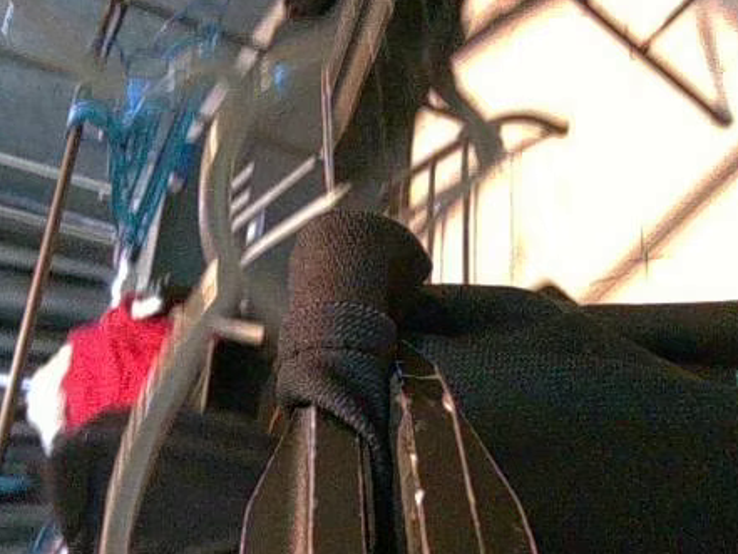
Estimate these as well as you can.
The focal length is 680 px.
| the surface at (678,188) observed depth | 1007 mm |
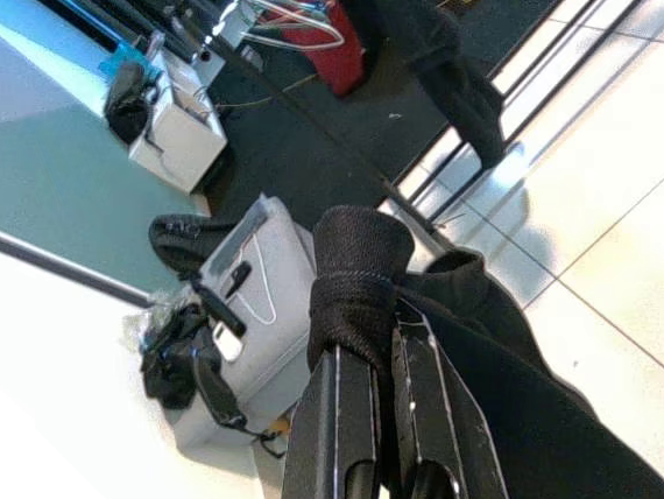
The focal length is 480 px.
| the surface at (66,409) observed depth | 936 mm |
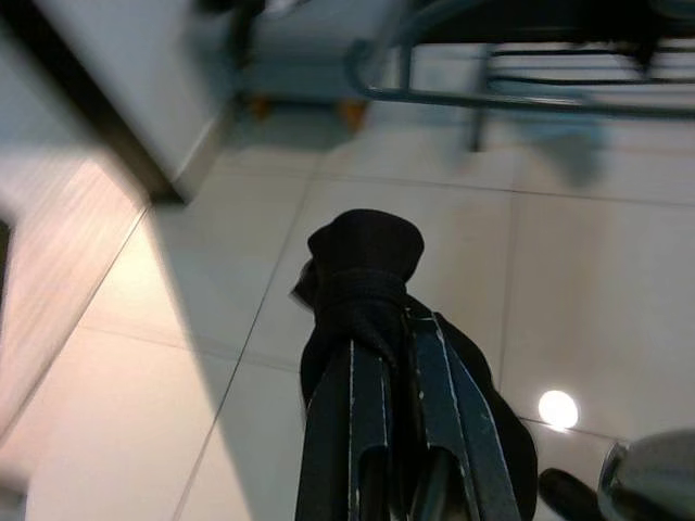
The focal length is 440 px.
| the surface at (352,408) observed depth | 72 mm |
